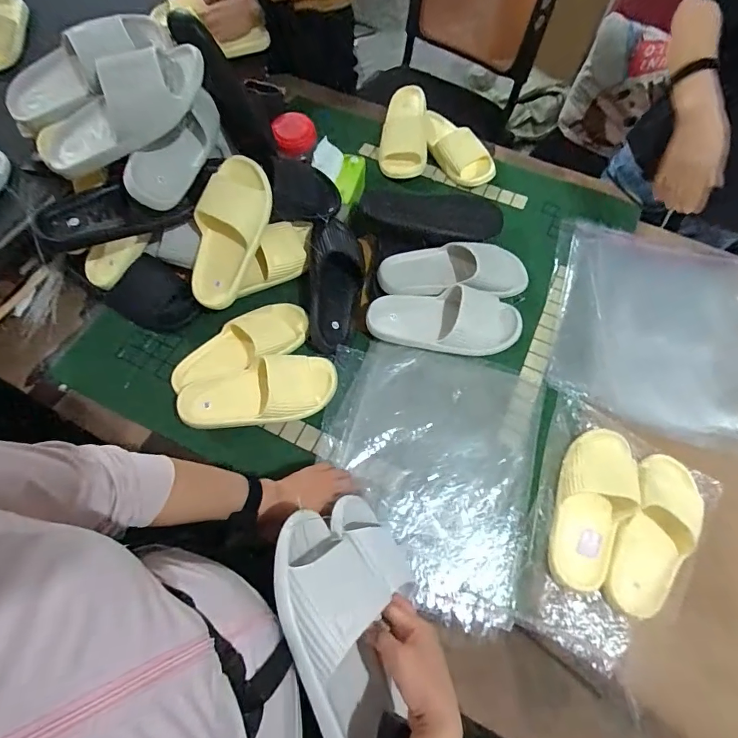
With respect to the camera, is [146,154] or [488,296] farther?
[488,296]

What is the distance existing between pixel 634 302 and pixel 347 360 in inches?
21.42

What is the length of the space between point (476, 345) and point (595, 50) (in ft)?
3.256

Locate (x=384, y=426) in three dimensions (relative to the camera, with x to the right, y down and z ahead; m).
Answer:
(0.025, 0.093, 0.706)

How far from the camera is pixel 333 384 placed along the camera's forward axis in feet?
2.437

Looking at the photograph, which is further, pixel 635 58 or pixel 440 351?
pixel 635 58

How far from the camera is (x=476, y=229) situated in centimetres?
82.5

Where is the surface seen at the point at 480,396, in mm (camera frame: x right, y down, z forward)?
(189, 47, 732)

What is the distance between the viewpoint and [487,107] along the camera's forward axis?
4.902 ft

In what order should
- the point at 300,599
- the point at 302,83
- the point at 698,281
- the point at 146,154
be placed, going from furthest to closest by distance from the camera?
the point at 302,83
the point at 698,281
the point at 146,154
the point at 300,599

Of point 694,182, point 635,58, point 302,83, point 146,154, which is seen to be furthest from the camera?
point 635,58

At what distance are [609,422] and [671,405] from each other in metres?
0.127

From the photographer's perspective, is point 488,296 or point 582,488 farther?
point 488,296

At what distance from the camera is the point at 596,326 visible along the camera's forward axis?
0.787m

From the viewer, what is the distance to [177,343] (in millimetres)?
764

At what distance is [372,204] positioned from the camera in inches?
33.28

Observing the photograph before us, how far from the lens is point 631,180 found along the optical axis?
92.1cm

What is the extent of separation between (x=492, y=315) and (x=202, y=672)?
0.668 m

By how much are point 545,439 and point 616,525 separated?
15.2 centimetres

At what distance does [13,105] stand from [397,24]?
1861 mm

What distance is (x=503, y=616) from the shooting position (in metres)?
0.592

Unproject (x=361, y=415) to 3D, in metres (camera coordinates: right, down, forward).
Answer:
(-0.013, 0.077, 0.711)

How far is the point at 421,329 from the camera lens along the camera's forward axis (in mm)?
760
